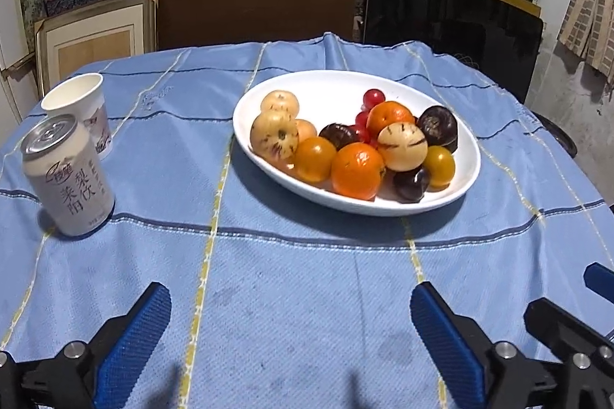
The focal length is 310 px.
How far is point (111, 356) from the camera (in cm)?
6.5
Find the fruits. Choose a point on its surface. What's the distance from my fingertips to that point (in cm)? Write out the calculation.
Where the fingertips would meet: at (289, 282), depth ≈ 13.1 cm
Fruits: at (356, 145), depth ≈ 23.0 cm
Forward = object depth - fingertip depth = 23.0 - 13.1 = 9.9 cm
Right of the fingertips ≈ 5.2 cm
Down from the fingertips ≈ -7.8 cm
Straight-line distance = sqrt(forward^2 + right^2 + down^2) = sqrt(9.9^2 + 5.2^2 + (-7.8)^2) = 13.6 cm
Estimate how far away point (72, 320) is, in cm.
16.9
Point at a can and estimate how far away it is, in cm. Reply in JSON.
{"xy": [67, 175], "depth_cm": 18.2}
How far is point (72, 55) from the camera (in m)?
1.004
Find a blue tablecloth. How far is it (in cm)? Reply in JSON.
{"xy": [294, 273], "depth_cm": 21.0}
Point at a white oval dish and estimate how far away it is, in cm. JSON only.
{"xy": [329, 85], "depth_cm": 38.3}
